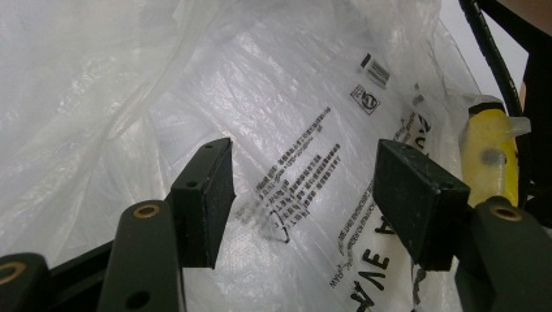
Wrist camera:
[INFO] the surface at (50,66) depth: 13.2 centimeters
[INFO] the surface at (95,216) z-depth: 11.5 centimeters
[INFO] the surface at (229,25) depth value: 18.7 centimeters
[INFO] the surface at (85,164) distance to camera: 12.1 centimeters
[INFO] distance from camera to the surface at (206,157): 9.2 centimeters
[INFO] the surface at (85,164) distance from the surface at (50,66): 5.3 centimeters
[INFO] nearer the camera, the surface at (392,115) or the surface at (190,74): the surface at (190,74)
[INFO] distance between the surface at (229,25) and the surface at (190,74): 5.1 centimeters
